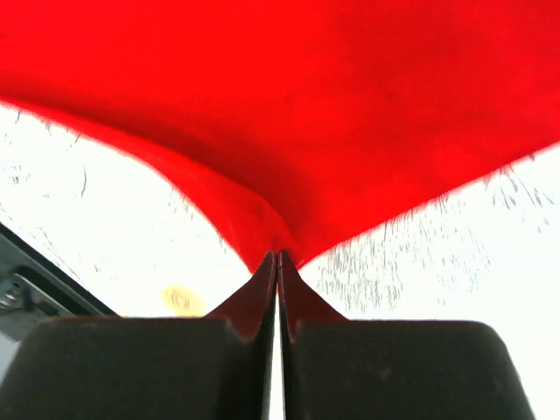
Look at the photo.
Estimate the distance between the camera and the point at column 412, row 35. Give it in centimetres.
Close to 13.0 cm.
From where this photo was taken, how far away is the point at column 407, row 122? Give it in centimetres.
About 14.9 cm from the camera.
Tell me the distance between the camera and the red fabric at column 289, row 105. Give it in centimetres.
The red fabric at column 289, row 105 sits about 15.5 cm away.
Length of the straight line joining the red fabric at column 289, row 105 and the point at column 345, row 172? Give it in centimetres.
4.2 cm
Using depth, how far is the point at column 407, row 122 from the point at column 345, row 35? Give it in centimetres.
My estimate is 4.5 cm.
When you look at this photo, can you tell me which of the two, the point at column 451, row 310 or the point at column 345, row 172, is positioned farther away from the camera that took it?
That's the point at column 451, row 310.
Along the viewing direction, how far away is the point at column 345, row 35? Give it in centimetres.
I'd say 13.4 cm.
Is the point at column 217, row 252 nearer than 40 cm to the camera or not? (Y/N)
Y
